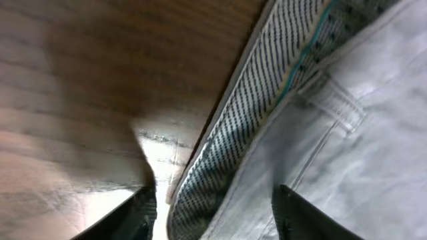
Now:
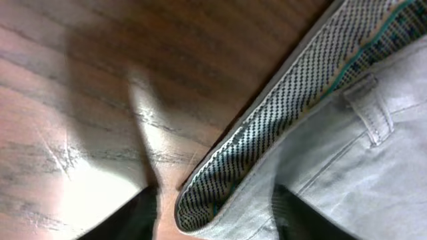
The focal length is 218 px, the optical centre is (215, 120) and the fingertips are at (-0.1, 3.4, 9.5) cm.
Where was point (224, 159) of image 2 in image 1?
[201, 174]
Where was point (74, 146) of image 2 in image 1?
[60, 187]
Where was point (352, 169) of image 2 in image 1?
[335, 159]
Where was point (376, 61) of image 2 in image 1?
[321, 59]
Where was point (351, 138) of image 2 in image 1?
[324, 130]
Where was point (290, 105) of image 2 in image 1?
[248, 115]
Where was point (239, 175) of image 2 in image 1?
[219, 185]
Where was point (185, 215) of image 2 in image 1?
[179, 234]
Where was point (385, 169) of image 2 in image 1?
[369, 153]
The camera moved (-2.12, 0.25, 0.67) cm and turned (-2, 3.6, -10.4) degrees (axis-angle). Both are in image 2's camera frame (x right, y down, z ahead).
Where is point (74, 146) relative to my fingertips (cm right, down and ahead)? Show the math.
Match in image 1: (60, 187)
Lens distortion: small
Without the rotation = (60, 187) rotated by (2, -3.6, 10.4) degrees = (30, 151)
Disparity in x = 30 - 74 = -44 px
Pixels from centre = 30 - 215 = -185 px
Depth = (focal length · move right - pixels from centre · move ahead) / disparity = (218 · (-2.12) - (-185) · 0.67) / (-44) = (-462.16 - (-123.95)) / (-44) = -338.21 / (-44) = 7.7 cm
Right of the camera = (x - centre x) · depth / focal length = (74 - 215) · 7.7 / 218 = -5.0 cm
Down from the camera = (y - centre y) · depth / focal length = (146 - 120) · 7.7 / 218 = 0.9 cm
From the fingertips = (right, down, depth) - fingertips = (-5.0, 0.9, 7.7) - (-0.1, 3.4, 9.5) = (-4.9, -2.5, -1.8) cm
If I closed now, would that point be between the fingertips? no
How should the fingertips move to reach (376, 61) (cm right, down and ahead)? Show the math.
Match in image 1: (321, 59)
Lens distortion: small
Without the rotation = (321, 59) rotated by (2, -3.6, 10.4) degrees = (315, 71)
Disparity in x = 315 - 376 = -61 px
Pixels from centre = 315 - 215 = 100 px
Depth = (focal length · move right - pixels from centre · move ahead) / disparity = (218 · (-2.12) - 100 · 0.67) / (-61) = (-462.16 - 67) / (-61) = -529.16 / (-61) = 8.7 cm
Right of the camera = (x - centre x) · depth / focal length = (376 - 215) · 8.7 / 218 = 6.4 cm
Down from the camera = (y - centre y) · depth / focal length = (61 - 120) · 8.7 / 218 = -2.4 cm
From the fingertips = (right, down, depth) - fingertips = (6.4, -2.4, 8.7) - (-0.1, 3.4, 9.5) = (6.5, -5.8, -0.8) cm
If I closed now, would that point be between the fingertips? no
